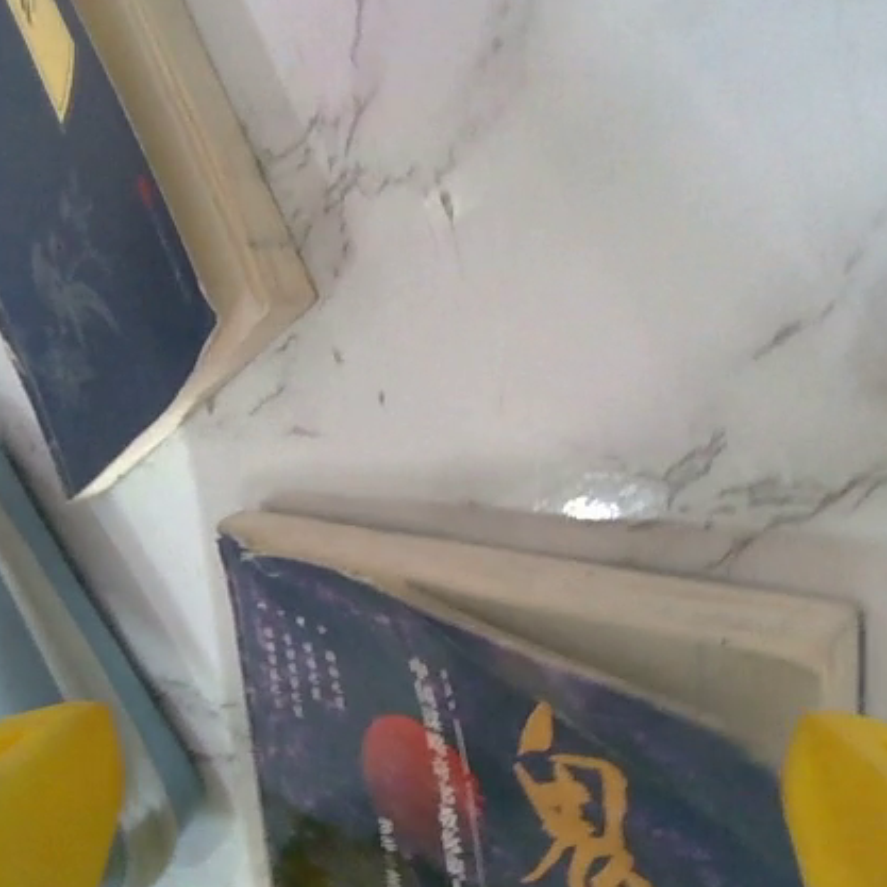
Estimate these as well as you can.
Which half of a mirrored copy of this photo contains the labelled book, left or right? Format: JSON Answer: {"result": "right"}
If this photo were printed as a transparency, would the pencil case at pixel column 5, row 592 appear on the left or right when viewed face-up? Format: JSON Answer: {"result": "left"}
